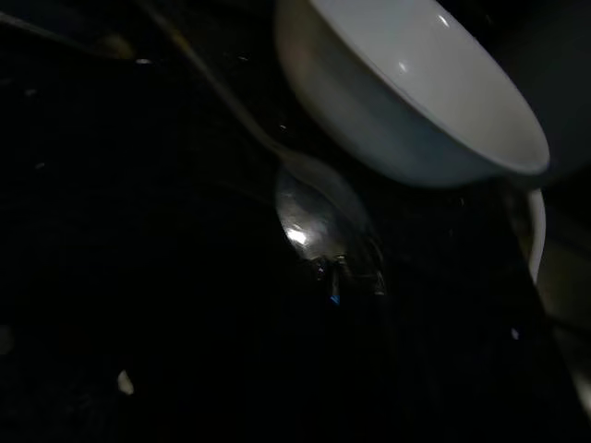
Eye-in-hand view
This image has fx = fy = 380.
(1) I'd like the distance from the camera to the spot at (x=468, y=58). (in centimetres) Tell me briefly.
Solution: Its depth is about 21.6cm.
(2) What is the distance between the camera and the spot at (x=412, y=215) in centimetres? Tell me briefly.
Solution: The camera is 16.2cm from the spot at (x=412, y=215).
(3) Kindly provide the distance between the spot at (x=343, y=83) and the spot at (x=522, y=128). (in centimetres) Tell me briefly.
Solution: That's roughly 11.8cm.
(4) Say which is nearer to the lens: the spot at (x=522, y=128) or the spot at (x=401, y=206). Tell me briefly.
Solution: The spot at (x=401, y=206) is nearer.
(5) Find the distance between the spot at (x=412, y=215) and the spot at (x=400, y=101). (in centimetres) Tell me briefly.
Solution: I'd say 6.3cm.
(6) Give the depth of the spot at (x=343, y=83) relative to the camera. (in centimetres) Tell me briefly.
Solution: Roughly 12.3cm from the viewpoint.
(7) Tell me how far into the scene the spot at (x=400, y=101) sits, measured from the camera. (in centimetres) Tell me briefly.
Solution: Approximately 11.2cm.
